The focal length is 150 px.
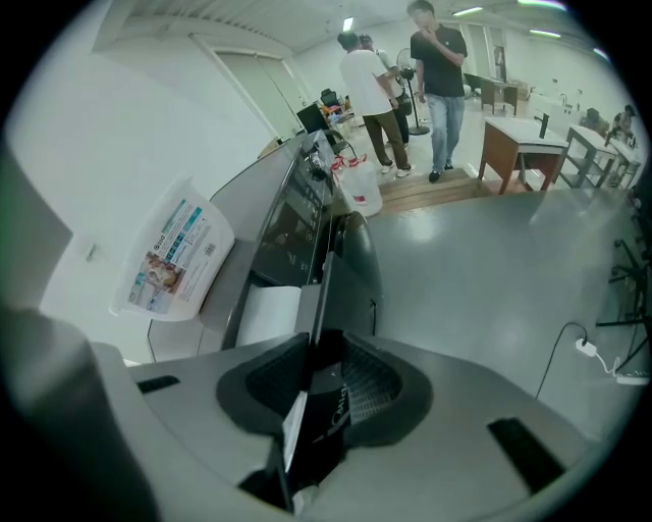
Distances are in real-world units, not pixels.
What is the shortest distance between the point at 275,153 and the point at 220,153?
3.321 feet

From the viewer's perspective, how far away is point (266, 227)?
0.549ft

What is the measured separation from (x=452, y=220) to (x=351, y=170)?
0.774m

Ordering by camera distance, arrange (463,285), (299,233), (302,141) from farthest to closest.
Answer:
(463,285)
(302,141)
(299,233)

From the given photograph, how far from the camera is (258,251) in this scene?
153 millimetres

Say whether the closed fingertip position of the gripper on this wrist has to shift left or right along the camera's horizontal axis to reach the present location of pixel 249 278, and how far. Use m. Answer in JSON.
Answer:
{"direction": "left", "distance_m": 0.069}

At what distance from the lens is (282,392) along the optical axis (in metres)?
0.070

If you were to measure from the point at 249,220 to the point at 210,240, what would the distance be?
2.34 inches

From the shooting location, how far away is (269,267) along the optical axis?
16.3 cm

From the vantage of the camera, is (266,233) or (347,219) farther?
(347,219)

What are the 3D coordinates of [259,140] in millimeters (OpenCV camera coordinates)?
(-690, -1230, 1277)

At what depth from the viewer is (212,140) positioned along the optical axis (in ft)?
2.636

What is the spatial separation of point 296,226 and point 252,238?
6.9cm

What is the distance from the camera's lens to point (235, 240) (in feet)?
0.597

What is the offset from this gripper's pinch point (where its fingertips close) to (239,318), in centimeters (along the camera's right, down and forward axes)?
(-8.2, 0.8, 3.5)

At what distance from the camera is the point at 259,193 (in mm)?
223

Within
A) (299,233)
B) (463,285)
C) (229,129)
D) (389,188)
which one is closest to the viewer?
(299,233)

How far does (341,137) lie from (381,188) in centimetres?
123.6

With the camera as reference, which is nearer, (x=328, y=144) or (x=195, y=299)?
(x=195, y=299)

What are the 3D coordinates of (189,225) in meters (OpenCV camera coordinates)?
(-0.138, -0.034, 0.124)

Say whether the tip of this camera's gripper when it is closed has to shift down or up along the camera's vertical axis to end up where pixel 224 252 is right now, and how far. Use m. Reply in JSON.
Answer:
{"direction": "up", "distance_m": 0.061}

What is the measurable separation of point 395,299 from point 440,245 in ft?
1.435

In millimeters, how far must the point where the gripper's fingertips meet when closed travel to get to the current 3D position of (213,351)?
104

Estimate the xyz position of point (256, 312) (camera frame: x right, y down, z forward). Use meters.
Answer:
(-0.074, 0.056, 0.150)

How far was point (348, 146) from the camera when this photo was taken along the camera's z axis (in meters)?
1.944

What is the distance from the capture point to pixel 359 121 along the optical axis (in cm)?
280.4

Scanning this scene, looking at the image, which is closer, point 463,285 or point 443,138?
point 463,285
